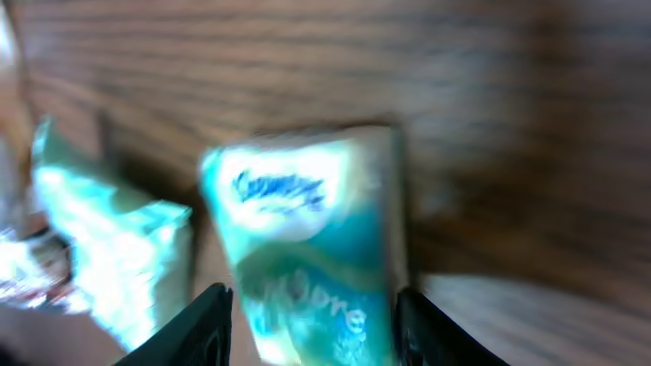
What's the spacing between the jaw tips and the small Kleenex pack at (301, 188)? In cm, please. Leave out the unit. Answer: 3.5
